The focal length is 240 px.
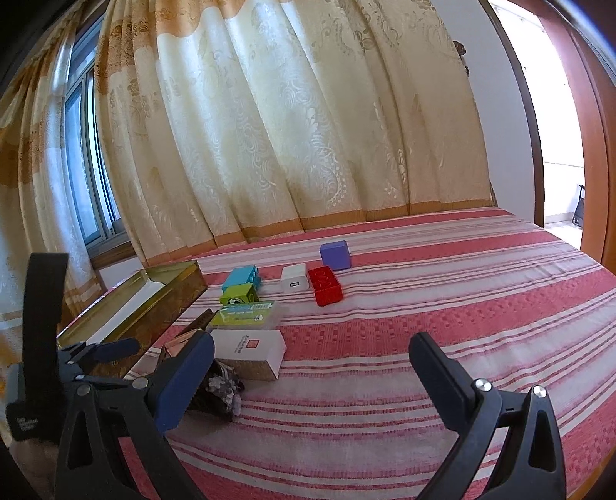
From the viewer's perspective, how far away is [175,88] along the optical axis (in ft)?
1.34

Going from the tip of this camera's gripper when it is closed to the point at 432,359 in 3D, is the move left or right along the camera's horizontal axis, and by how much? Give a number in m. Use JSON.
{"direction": "right", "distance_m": 0.047}

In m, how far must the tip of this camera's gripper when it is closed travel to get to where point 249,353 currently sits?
0.09

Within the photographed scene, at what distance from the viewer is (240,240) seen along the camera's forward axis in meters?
0.61

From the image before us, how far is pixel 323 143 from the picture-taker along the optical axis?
18.51 inches

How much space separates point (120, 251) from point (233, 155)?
2.128 feet

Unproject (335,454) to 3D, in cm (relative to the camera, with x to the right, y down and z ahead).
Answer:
(1.5, 12.1, 11.4)

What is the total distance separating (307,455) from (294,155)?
1.778 ft

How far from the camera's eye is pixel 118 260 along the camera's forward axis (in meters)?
0.75

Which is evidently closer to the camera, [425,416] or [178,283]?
[425,416]

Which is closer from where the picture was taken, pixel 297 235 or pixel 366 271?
pixel 366 271

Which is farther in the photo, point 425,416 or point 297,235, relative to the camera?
point 297,235

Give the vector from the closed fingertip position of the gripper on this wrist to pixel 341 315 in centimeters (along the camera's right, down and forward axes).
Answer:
(3.2, 1.9, 12.2)

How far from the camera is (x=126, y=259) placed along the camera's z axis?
29.01 inches

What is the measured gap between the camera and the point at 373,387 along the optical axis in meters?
0.16

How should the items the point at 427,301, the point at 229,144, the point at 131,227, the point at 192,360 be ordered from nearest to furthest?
the point at 192,360, the point at 427,301, the point at 229,144, the point at 131,227

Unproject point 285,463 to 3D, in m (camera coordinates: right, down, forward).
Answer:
(-0.016, 0.129, 0.112)

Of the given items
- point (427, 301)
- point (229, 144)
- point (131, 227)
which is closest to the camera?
point (427, 301)

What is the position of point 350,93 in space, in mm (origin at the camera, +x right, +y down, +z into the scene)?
(88, -381, 419)

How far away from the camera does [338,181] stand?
51.4 cm

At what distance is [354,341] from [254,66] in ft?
1.97

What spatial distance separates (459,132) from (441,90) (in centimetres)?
11.1

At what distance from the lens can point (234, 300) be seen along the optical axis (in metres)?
0.28

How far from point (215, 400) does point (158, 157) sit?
0.63 metres

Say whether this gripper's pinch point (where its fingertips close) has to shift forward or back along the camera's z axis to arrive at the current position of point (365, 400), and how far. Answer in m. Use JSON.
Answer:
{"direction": "forward", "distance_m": 0.020}

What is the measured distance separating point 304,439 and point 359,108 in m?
0.57

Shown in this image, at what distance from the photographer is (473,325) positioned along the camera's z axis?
18.1 cm
